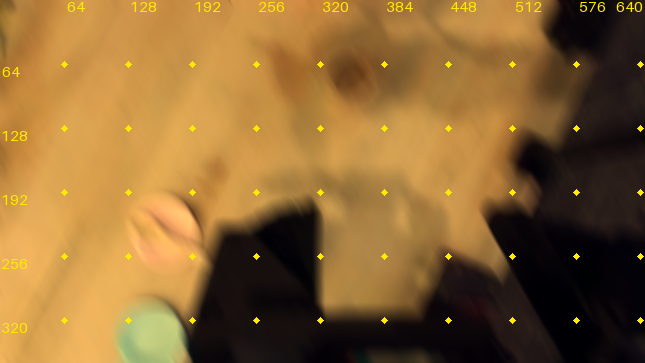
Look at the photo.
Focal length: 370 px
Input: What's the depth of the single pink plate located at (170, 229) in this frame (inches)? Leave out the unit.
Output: 18
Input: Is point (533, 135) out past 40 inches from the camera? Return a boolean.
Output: False
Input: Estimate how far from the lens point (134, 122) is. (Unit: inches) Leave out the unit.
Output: 18
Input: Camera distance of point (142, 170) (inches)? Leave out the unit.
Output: 18
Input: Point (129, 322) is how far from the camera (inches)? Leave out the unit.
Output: 17
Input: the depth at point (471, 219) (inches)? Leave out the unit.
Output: 18
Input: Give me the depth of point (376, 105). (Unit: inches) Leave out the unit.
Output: 18
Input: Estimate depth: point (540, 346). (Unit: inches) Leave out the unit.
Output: 46
